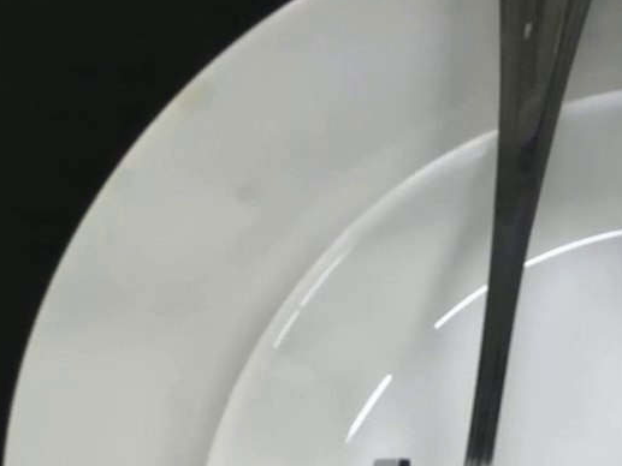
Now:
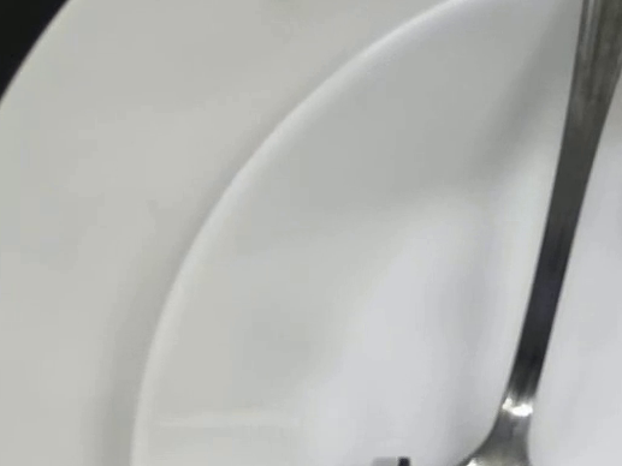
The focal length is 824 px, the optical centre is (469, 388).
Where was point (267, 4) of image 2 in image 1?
[234, 212]
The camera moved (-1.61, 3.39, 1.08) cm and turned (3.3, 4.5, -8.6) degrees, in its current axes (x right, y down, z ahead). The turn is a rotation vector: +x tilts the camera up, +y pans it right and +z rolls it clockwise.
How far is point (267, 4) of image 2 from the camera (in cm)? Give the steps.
Match in image 1: (234, 212)
Lens distortion: small
Corrected for the turn = (234, 212) rotated by (-3.3, -4.5, 8.6) degrees = (192, 219)
Parallax in y = 219 - 4 = 215 px
Pixels from centre = 219 - 388 = -169 px
Depth = (focal length · move down - pixels from centre · move ahead) / parallax = (824 · 3.39 - (-169) · 1.08) / 215 = (2793.36 - (-182.52)) / 215 = 2975.88 / 215 = 13.8 cm
